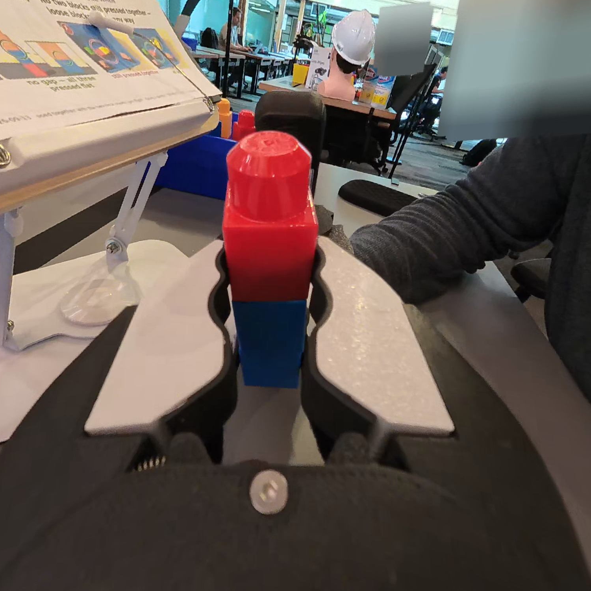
Between point [586, 487] and point [93, 171], the nearer to the camera turns out to be point [93, 171].
Relative to the camera, point [74, 47] sits at a depth of 17 cm.
Behind point [65, 379], at a greater camera distance, sits point [406, 120], by 298 cm.
Point [586, 480] lies at roughly 28 cm from the camera.
The camera sees point [586, 165] at a depth of 34 cm.
Point [586, 487] and point [93, 171] are 41 cm apart.
